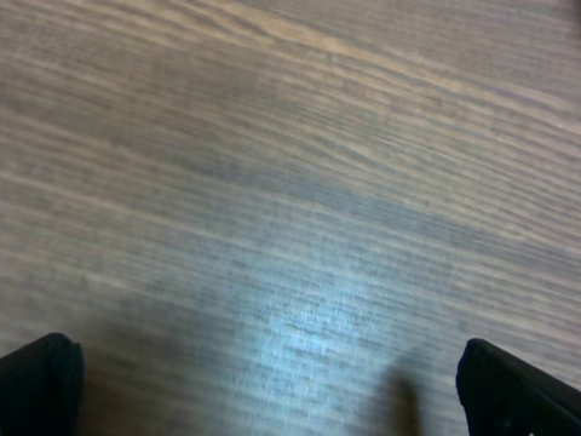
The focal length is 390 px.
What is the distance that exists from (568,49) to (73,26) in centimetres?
21.9

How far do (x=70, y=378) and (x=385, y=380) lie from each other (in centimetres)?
8.4

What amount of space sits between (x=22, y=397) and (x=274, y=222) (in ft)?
0.256

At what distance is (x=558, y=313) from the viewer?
0.135m

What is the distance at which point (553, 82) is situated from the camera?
7.19 inches

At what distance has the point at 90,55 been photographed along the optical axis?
0.444 ft

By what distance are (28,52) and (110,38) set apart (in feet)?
0.093

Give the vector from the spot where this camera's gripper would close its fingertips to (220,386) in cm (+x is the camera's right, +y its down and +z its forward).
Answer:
(-1.1, 1.1, 0.8)

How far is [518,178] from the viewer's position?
155mm

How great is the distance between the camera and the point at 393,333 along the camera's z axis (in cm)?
11.9

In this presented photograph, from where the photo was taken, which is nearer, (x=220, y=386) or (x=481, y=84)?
(x=220, y=386)

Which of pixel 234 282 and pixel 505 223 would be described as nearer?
pixel 234 282

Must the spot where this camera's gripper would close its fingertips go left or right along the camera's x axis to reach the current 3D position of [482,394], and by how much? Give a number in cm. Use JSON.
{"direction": "right", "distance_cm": 5.0}

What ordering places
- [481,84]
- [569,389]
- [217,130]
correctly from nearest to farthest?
[569,389]
[217,130]
[481,84]

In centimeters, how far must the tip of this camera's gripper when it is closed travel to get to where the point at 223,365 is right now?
1.6

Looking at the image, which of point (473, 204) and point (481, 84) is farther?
point (481, 84)

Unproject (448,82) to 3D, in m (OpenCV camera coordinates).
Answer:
(0.065, -0.056, 0.168)

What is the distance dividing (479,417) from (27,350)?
0.326 feet

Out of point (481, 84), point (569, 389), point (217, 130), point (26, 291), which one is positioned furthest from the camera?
point (481, 84)

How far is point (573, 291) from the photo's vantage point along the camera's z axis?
0.140m

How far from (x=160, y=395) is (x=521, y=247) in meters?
0.127

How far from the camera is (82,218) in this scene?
0.112 metres

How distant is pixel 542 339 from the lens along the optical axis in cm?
13.0

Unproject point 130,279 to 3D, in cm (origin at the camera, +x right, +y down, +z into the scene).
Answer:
(-4.6, 1.7, 10.8)

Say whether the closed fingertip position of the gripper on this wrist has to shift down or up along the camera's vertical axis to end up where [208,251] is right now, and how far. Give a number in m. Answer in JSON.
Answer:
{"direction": "up", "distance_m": 0.024}

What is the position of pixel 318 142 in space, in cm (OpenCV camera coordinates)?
(1.0, -2.7, 14.1)

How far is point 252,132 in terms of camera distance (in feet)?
0.449
